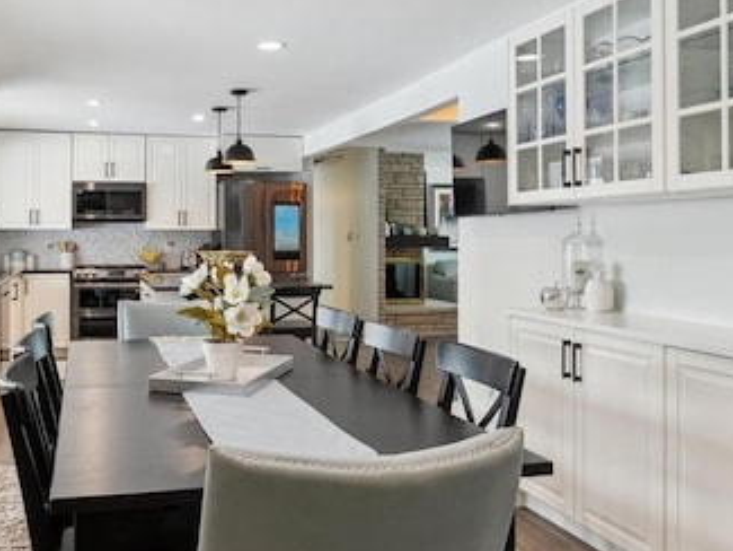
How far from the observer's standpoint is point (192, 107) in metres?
5.95

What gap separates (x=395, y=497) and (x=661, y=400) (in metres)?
1.96

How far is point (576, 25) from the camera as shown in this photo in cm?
335

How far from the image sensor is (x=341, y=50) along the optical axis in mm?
4250

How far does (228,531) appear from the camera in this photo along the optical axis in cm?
108

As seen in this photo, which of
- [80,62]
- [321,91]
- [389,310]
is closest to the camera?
[80,62]

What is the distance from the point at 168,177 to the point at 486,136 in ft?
14.3

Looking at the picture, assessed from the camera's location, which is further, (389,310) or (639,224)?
(389,310)

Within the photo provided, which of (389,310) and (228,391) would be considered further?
(389,310)

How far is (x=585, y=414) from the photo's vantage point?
3139mm

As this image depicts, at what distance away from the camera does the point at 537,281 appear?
4.07 m

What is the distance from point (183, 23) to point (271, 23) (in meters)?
0.46

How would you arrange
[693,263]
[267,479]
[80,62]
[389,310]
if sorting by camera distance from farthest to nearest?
1. [389,310]
2. [80,62]
3. [693,263]
4. [267,479]

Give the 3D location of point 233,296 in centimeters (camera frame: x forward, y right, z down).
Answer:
(218, -42, 7)

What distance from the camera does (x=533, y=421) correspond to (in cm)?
348

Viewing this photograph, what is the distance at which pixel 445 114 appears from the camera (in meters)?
5.87

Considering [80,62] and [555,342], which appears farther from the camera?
[80,62]

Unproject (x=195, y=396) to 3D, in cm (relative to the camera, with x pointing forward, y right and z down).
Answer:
(214, -52, 37)

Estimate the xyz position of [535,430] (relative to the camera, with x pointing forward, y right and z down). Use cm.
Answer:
(347, 73, 69)

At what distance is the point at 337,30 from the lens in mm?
3814

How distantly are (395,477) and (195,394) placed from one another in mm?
1231

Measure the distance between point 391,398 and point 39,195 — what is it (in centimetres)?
596

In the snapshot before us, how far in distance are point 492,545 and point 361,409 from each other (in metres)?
0.87
